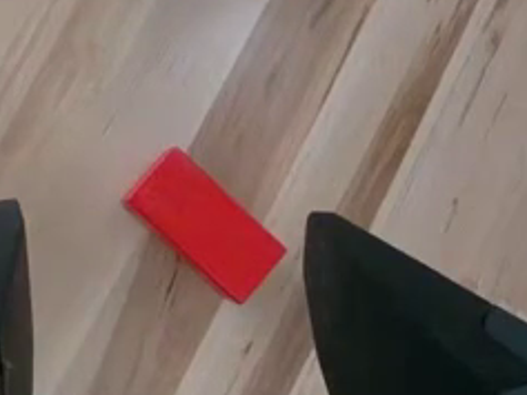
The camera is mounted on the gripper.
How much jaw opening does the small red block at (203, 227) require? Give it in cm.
I'd put it at 3.0 cm.

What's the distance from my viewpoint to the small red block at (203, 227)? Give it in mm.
283 mm.

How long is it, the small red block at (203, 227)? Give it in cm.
My estimate is 6.3 cm.

